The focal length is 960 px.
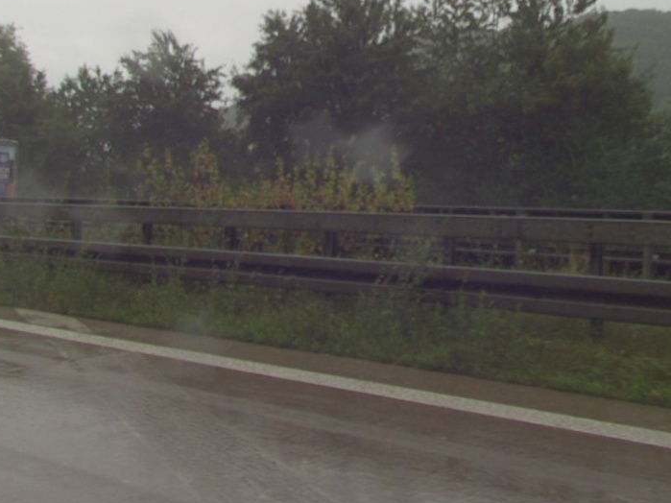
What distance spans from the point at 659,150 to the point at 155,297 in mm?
24974

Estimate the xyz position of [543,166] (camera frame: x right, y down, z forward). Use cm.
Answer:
(717, -289, 3345)

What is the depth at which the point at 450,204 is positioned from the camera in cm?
3558

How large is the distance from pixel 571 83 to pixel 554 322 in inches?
1003

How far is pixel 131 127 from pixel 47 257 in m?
36.3

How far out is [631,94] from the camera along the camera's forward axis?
33.9 m

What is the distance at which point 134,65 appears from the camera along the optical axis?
1887 inches

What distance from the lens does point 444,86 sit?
3566 cm

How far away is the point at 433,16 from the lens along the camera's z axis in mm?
39063

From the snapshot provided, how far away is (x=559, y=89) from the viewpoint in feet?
105

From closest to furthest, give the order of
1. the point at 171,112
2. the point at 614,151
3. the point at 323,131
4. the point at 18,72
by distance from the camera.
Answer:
the point at 614,151 < the point at 323,131 < the point at 171,112 < the point at 18,72

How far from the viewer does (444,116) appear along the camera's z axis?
35.8 meters

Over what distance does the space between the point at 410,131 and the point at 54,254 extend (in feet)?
86.8

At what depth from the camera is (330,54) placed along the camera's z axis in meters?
36.6

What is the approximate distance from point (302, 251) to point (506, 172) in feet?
82.5

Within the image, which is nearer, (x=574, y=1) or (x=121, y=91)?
(x=574, y=1)

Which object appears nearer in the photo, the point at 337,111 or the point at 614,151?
the point at 614,151

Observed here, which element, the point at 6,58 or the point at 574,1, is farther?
the point at 6,58

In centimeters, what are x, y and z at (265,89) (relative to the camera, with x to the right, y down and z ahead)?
(-286, -642, 3861)

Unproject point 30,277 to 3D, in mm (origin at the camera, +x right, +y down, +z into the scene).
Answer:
(-3604, 309, 11182)

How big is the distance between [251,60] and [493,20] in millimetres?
10617

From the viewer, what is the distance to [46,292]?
36.2 ft

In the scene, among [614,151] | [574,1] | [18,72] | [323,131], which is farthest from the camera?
[18,72]
